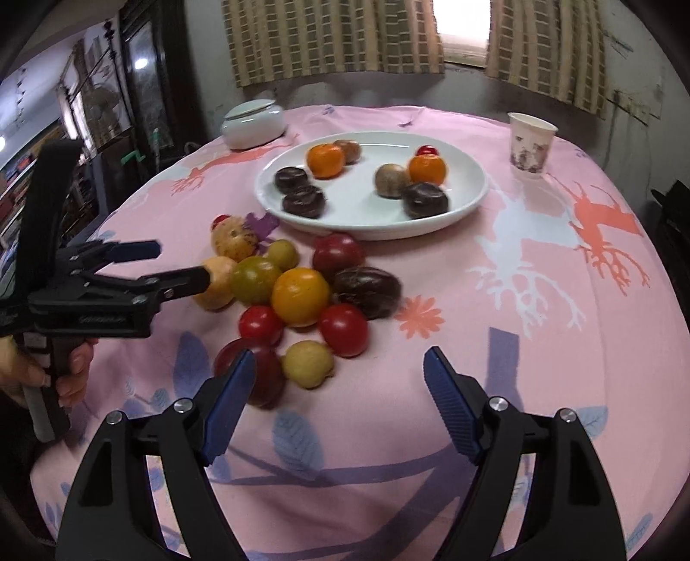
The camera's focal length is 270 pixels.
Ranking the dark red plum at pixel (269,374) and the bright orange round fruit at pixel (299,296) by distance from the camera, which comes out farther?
The bright orange round fruit.
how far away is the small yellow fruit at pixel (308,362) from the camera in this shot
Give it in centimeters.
About 13.9 centimeters.
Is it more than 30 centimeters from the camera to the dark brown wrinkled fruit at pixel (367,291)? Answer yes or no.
No.
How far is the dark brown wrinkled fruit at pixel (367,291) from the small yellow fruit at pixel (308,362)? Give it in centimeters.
About 5.2 centimeters.
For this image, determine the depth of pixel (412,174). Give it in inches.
About 10.2 inches.
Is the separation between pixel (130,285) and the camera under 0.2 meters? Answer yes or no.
Yes.
